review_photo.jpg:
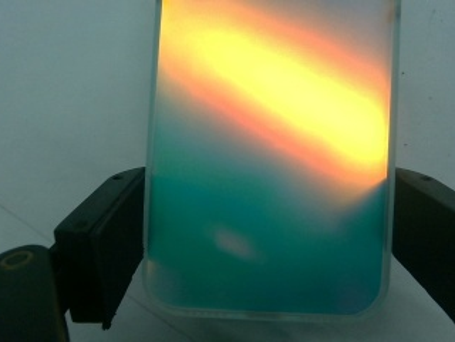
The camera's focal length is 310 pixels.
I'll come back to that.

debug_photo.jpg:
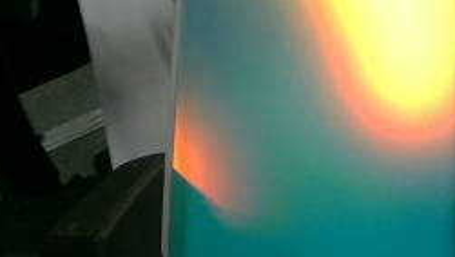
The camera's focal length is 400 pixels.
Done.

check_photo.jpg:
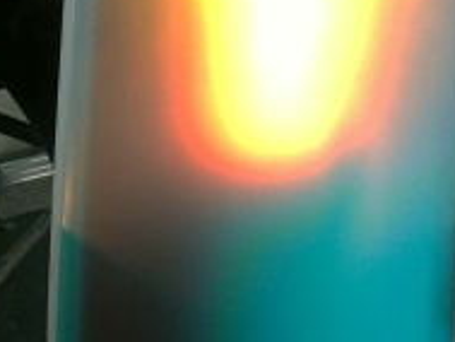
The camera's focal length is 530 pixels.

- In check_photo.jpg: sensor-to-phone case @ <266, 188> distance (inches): 3
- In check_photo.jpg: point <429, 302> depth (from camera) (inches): 3
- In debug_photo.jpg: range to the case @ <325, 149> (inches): 3
